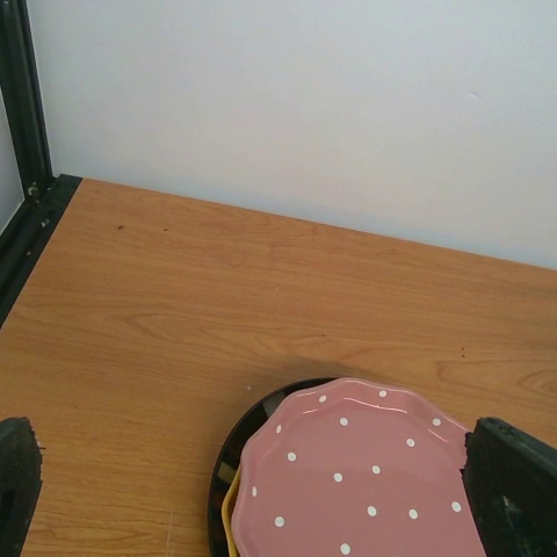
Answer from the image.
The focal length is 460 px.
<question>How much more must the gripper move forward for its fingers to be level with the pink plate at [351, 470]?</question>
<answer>16.5 cm</answer>
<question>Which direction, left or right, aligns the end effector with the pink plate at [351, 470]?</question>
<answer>Right</answer>
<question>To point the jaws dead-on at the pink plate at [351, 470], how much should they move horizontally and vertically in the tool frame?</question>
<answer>7.2 cm to the right, 18.7 cm down</answer>
